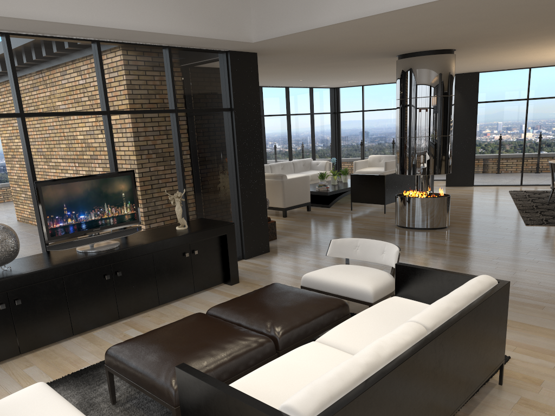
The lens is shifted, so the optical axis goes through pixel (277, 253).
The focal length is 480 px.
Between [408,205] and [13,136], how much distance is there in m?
5.73

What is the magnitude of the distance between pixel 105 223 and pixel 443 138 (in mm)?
5269

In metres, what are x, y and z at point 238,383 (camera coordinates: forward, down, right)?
(2.51, 0.68, -0.20)

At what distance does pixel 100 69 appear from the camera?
4906 mm

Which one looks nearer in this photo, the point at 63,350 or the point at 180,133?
the point at 63,350

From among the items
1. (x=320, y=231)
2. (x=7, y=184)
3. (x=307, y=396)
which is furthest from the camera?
(x=320, y=231)

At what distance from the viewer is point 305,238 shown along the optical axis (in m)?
7.73

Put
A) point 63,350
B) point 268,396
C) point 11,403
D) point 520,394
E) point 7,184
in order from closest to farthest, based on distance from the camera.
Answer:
point 268,396
point 11,403
point 520,394
point 63,350
point 7,184

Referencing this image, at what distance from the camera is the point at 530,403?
3.06 meters

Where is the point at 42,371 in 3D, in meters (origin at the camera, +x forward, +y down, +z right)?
(3.85, 0.95, -1.90)

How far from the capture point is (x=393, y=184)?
30.8 feet

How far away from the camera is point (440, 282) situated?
11.1 ft

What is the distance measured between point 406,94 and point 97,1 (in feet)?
15.9

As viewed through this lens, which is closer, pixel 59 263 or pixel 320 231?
pixel 59 263

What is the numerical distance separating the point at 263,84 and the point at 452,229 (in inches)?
235

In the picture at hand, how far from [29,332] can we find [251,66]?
4216 mm

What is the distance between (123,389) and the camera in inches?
137

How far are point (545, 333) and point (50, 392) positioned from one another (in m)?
3.74

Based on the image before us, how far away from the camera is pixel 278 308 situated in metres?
3.58

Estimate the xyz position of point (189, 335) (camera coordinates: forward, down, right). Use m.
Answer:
(3.20, 0.55, -0.59)

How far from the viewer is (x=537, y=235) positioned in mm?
7087

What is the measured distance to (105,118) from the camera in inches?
199

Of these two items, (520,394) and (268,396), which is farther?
(520,394)
